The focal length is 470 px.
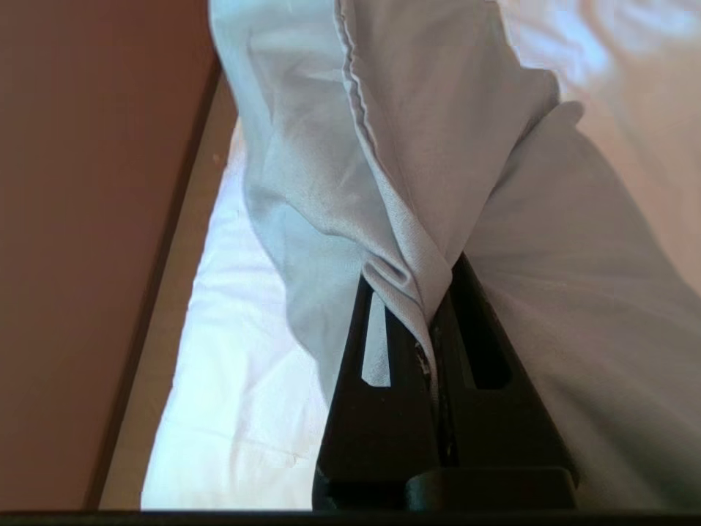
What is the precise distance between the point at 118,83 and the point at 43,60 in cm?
21.3

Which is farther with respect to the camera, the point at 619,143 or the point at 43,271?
the point at 43,271

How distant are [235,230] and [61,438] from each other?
3.175 feet

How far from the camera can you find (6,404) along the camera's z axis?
1.142m

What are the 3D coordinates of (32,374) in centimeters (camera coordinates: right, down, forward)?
(-78.1, 27.5, 119.2)

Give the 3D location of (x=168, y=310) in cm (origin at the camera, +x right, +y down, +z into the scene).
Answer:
(-55.9, 14.8, 148.0)

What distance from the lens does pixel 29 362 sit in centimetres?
118.7

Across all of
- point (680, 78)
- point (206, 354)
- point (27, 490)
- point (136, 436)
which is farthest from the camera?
point (136, 436)

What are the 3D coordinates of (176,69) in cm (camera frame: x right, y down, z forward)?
(-59.7, -66.9, 164.9)

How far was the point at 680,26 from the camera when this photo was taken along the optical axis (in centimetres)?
48.7

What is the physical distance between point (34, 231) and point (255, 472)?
3.392 feet

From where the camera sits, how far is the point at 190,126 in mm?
1688

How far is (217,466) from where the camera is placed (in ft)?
1.734

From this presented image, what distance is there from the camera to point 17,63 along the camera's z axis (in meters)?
1.200

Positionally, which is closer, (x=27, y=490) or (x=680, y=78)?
(x=680, y=78)

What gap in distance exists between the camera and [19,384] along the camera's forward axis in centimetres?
116.5

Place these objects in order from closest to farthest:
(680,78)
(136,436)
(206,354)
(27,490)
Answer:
(680,78) → (206,354) → (27,490) → (136,436)

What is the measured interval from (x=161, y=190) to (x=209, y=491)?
4.062 ft

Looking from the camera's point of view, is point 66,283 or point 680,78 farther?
point 66,283

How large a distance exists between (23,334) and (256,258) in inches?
34.93

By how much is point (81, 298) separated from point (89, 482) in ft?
1.652

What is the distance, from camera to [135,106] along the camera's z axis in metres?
1.492

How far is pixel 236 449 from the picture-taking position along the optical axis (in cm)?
52.5
